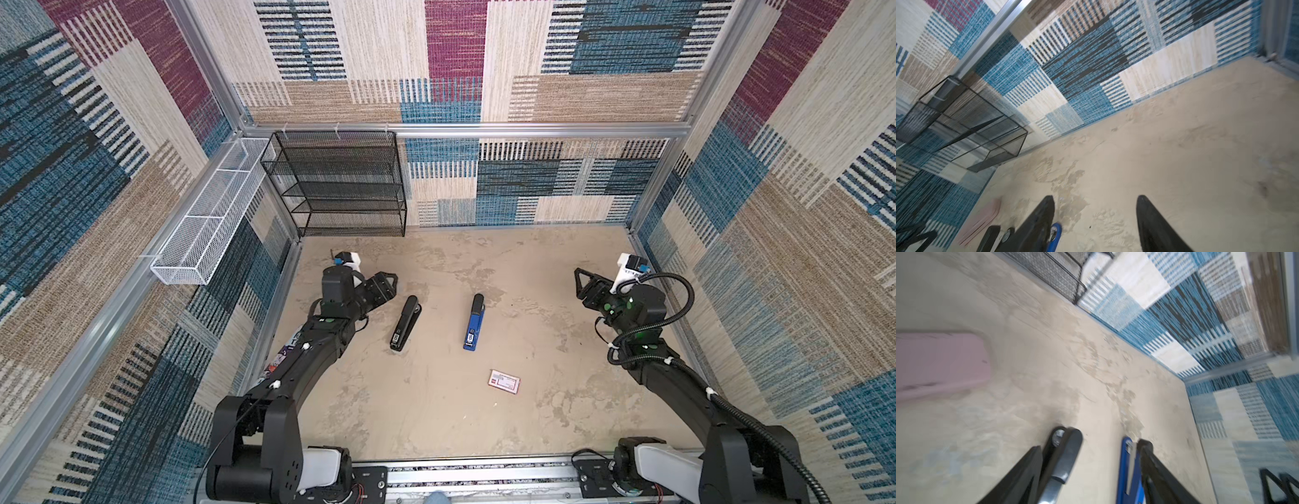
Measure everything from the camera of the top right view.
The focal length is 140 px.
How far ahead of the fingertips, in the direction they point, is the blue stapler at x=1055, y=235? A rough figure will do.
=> 12 centimetres in the pointing direction.
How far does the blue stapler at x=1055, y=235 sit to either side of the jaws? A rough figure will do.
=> For the blue stapler at x=1055, y=235: 9 centimetres to the left.
